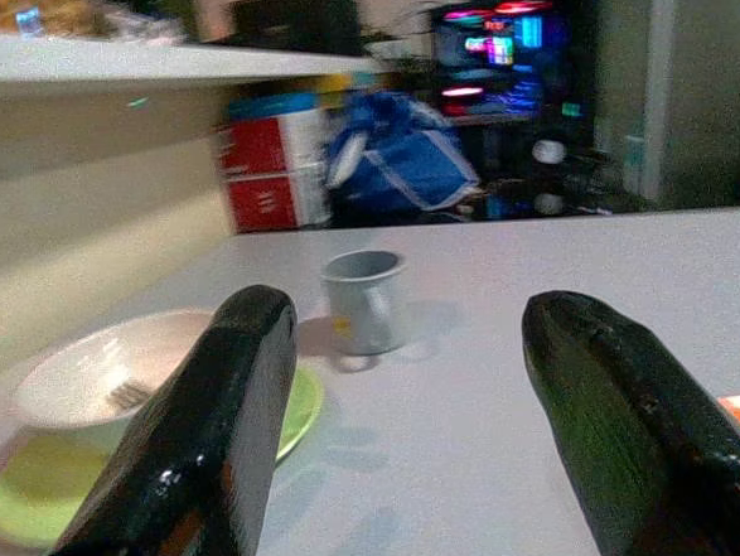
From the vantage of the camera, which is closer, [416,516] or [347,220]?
[416,516]

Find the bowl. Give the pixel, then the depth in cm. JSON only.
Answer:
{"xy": [119, 375], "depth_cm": 40.6}

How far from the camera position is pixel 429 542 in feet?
0.884

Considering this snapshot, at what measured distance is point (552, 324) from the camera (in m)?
0.090

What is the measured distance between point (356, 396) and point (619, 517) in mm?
340

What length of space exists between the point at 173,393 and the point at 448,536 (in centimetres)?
24.9

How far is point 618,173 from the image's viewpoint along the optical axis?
923mm

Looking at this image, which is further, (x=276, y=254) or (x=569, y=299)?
(x=276, y=254)

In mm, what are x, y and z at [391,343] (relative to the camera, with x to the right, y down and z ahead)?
(19, 58, 458)

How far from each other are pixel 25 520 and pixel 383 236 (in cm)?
58.6

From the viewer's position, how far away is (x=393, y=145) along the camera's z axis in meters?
0.947

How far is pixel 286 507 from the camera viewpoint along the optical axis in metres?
0.309

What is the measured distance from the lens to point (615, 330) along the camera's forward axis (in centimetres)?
7.8

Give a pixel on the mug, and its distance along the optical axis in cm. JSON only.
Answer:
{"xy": [364, 300], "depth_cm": 43.5}

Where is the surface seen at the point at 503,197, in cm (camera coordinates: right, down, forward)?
(28.7, -17.3, 109.1)

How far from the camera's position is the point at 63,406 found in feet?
1.206

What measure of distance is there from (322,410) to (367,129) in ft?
2.231

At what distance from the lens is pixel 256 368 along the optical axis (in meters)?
0.072

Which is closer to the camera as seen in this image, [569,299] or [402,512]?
[569,299]
